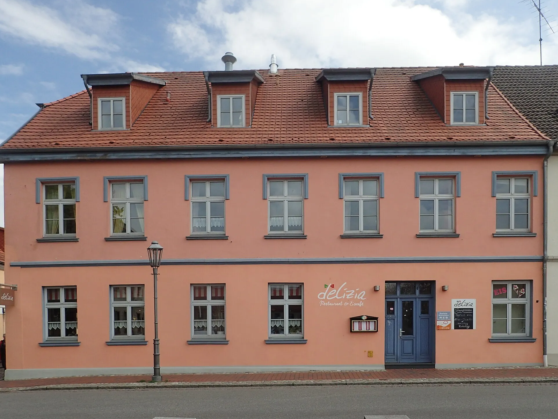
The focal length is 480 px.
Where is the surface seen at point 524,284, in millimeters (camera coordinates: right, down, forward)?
(7121, 2161, 14128)

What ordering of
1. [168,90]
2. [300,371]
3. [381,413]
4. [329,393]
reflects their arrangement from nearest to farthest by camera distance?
[381,413], [329,393], [300,371], [168,90]

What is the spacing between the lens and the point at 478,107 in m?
14.8

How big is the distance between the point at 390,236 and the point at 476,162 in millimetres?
3259

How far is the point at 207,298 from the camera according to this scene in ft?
46.4

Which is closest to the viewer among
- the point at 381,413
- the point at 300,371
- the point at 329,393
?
the point at 381,413

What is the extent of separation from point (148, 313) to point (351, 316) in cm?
585

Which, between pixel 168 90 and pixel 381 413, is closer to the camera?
pixel 381 413

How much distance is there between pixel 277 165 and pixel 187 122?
3.25m

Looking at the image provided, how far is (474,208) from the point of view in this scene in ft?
46.2

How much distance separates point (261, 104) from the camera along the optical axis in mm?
15795

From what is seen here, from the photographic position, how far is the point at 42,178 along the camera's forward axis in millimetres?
14154

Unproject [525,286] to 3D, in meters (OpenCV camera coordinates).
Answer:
(7.14, 2.22, 14.13)

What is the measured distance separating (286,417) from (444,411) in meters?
3.15

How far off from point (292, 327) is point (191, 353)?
118 inches

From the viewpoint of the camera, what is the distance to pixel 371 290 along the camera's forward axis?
550 inches

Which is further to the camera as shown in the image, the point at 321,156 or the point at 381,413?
the point at 321,156

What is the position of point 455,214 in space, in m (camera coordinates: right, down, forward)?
(5.12, 0.15, 14.11)

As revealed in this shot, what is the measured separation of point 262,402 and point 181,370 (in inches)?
161

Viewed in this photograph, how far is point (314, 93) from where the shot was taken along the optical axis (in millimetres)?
16172

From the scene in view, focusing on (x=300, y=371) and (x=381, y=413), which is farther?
(x=300, y=371)

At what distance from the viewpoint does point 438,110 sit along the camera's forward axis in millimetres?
15186

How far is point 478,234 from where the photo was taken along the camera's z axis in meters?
14.1
